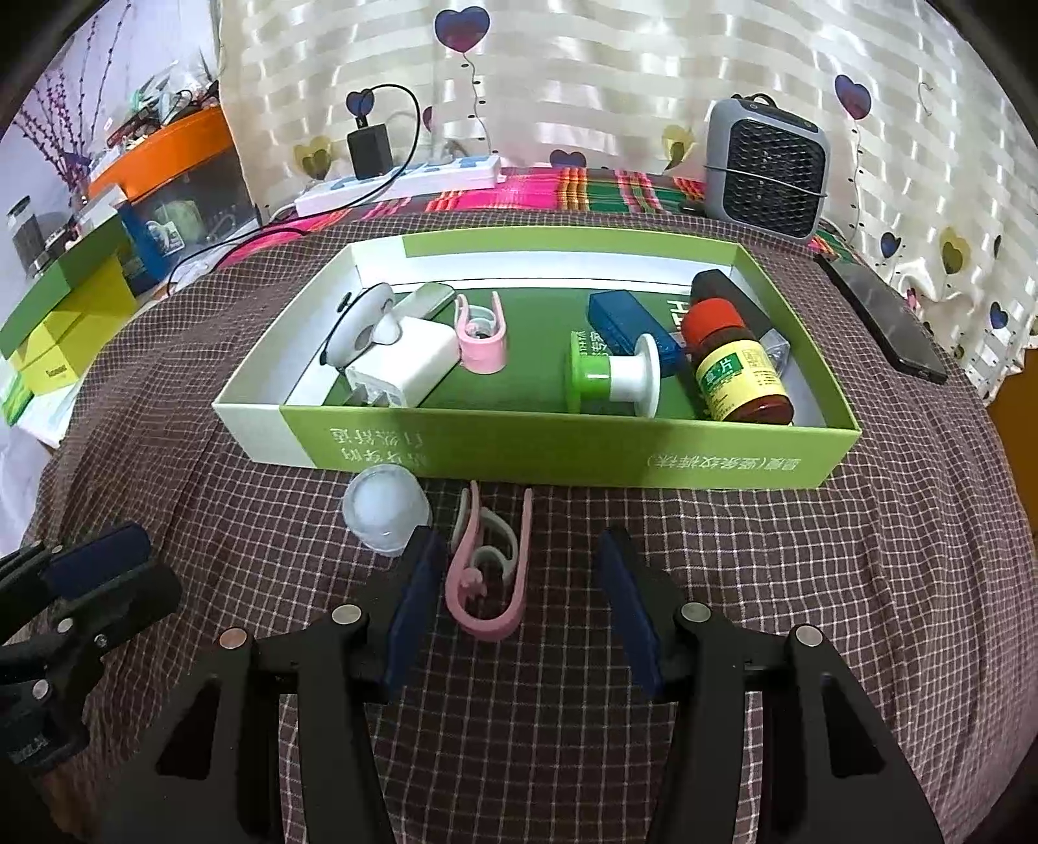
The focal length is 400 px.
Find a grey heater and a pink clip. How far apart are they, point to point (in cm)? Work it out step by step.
Grey heater: at (765, 156), depth ≈ 21.9 cm
Pink clip: at (466, 584), depth ≈ 11.0 cm
Offset across the image ≈ 35.1 cm
Depth offset = 21.9 − 11.0 = 10.9 cm
Straight-line distance = √(offset across the image² + depth offset²) = √(35.1² + 10.9²) = 36.8 cm
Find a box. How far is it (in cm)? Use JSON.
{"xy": [545, 268], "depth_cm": 21.8}
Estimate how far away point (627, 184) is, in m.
0.375
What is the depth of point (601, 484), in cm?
13.2
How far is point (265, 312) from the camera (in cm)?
23.7
